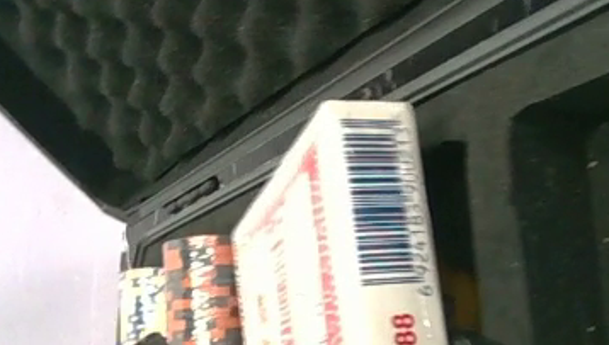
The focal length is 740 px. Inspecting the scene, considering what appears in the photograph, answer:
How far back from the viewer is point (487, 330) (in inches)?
5.45

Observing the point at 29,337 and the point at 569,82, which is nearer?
the point at 569,82

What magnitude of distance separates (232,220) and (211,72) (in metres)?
0.048

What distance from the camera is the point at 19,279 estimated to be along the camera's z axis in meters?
0.501

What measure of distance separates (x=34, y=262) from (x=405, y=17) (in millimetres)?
402

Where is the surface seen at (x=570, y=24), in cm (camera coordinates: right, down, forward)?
(4.6, -2.5, 12.9)

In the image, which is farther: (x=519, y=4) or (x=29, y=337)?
(x=29, y=337)

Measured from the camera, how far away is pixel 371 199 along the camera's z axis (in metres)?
0.139

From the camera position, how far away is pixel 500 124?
0.464 feet

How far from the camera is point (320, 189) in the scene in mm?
147

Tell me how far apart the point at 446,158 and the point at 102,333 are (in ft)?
1.393

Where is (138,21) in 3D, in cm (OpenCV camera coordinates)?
(-5.6, -5.0, 25.5)

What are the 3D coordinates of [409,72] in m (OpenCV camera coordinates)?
(0.024, -0.023, 0.172)

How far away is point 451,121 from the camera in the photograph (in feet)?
0.504

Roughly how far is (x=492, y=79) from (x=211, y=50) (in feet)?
0.381

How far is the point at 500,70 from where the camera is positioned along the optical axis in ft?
0.470

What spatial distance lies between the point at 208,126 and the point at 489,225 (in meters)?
0.139

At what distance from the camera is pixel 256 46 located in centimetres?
22.2

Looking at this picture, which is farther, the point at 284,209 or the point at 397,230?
the point at 284,209

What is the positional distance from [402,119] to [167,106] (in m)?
0.143

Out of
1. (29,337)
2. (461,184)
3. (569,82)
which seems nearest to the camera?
(569,82)

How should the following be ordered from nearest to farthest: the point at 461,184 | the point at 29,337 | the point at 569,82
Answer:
1. the point at 569,82
2. the point at 461,184
3. the point at 29,337

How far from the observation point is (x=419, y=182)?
0.469 feet
